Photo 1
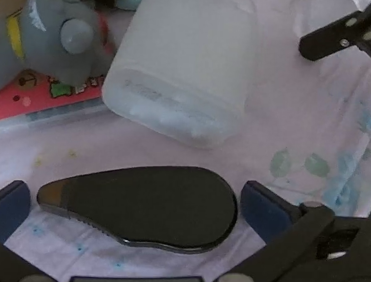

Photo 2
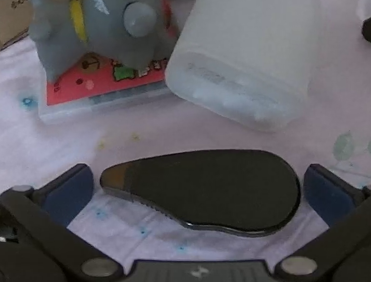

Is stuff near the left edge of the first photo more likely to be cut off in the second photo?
no
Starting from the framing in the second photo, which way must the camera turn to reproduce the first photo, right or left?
right
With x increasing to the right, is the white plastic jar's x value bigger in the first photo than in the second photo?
no
